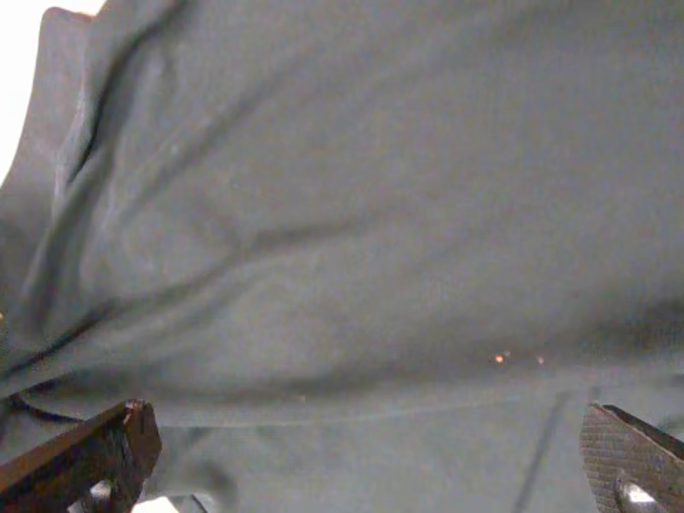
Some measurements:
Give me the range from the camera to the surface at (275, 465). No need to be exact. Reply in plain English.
11 inches from the camera.
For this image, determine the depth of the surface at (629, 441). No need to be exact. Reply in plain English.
Looks like 3 inches.
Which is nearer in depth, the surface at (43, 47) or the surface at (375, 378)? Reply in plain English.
The surface at (375, 378) sits closer.
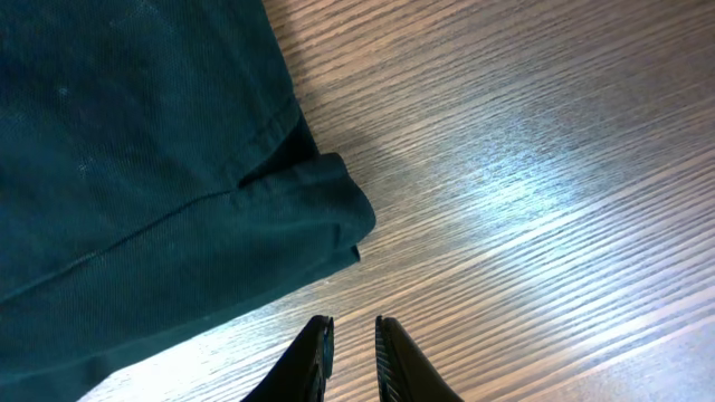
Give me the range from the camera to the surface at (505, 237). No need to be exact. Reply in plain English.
8 inches from the camera.
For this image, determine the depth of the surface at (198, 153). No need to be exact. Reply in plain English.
Looks like 6 inches.
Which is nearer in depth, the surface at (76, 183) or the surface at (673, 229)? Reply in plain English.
The surface at (76, 183) sits closer.
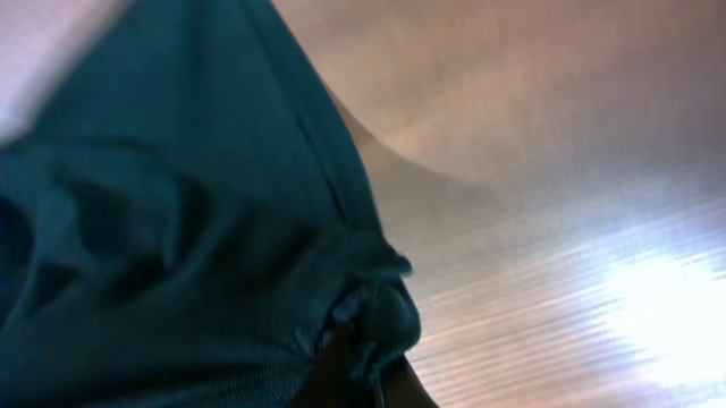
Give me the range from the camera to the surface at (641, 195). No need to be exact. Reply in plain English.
10 inches from the camera.
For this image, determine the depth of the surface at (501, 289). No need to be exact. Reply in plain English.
Looks like 11 inches.
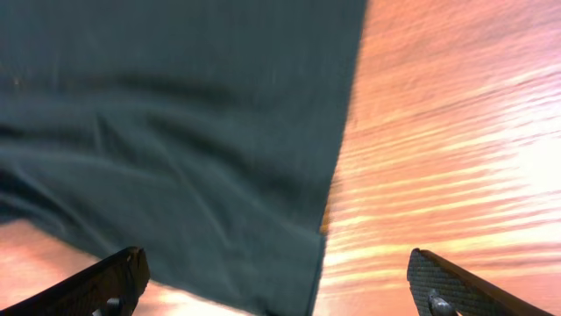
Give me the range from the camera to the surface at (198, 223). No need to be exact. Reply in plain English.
11 inches from the camera.
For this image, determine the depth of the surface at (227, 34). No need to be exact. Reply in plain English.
Looks like 8 inches.
